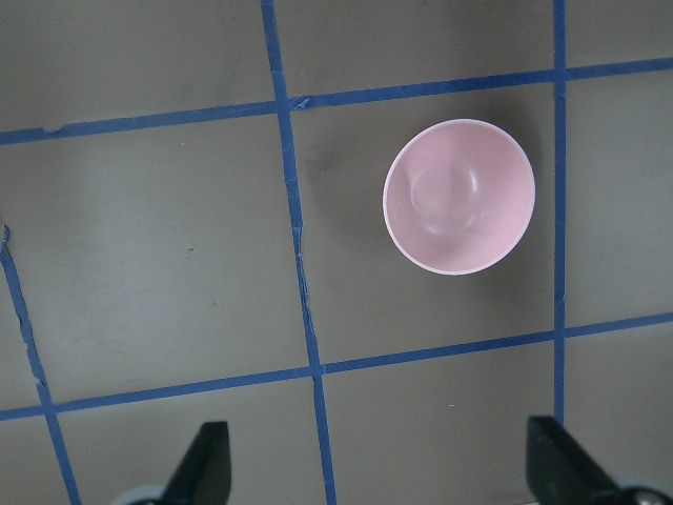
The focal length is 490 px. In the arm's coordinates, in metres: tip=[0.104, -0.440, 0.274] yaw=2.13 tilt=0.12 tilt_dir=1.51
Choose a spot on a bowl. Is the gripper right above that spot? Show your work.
Bowl: at (459, 189)
Spot straight below the gripper: (324, 267)
Error right in the picture ≈ 0.118 m
Error up in the picture ≈ 0.064 m
Picture right, in the arm's axes = (cos(yaw), sin(yaw)) = (cos(2.13), sin(2.13)) = (-0.531, 0.848)
Picture up, in the arm's axes = (-sin(yaw), cos(yaw)) = (-0.848, -0.531)
Move = error right × picture right + error up × picture up = 0.118 × (-0.531, 0.848) + 0.064 × (-0.848, -0.531) = (-0.117, 0.066) m
Goal = tip + move = (0.104, -0.440) + (-0.117, 0.066) = (-0.013, -0.374) m
Distance to move = √((-0.117)² + 0.066²) = 0.134 m
Lined up (within 0.02 m)? 0.134 ≥ 0.02, so no
